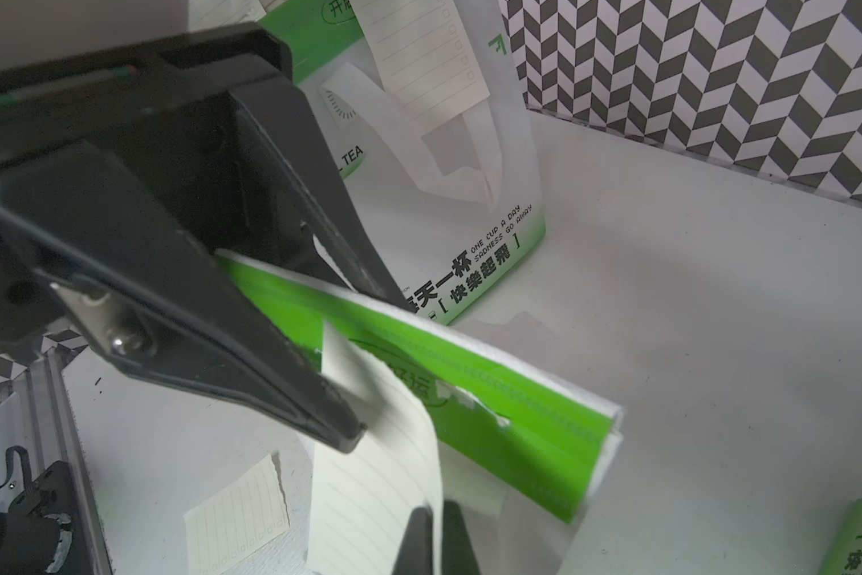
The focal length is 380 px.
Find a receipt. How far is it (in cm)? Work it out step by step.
Position in the image: (422, 31)
Edges: (370, 47), (459, 13)
Apparent size = √((459 - 370)² + (47 - 13)²) = 95 px
Physical size ≈ 6.3 cm
Distance = focal length × physical size / apparent size = 380 × 6.3 / 95 = 25.2 cm
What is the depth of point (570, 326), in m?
0.36
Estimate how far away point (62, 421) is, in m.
0.49
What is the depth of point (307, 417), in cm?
9.5
